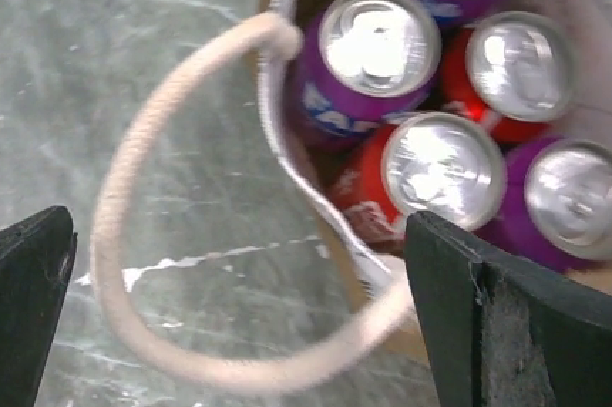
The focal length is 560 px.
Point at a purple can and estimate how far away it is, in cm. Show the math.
Pixel: (367, 63)
Endpoints: (324, 10), (391, 119)
Apparent size = √((391 − 324)² + (119 − 10)²) = 128 px
Actual size ≈ 6.0 cm
Distance from the camera = focal length × actual size / apparent size = 560 × 6.0 / 128 = 26.2 cm
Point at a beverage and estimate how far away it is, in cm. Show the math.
Pixel: (507, 73)
Endpoints: (454, 38), (568, 106)
Apparent size = √((568 − 454)² + (106 − 38)²) = 133 px
Actual size ≈ 6.1 cm
Distance from the camera = focal length × actual size / apparent size = 560 × 6.1 / 133 = 25.7 cm
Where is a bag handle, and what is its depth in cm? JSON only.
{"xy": [310, 367], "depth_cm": 17.4}
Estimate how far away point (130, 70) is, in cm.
36.6
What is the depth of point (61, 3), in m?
0.372
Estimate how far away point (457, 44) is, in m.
0.269
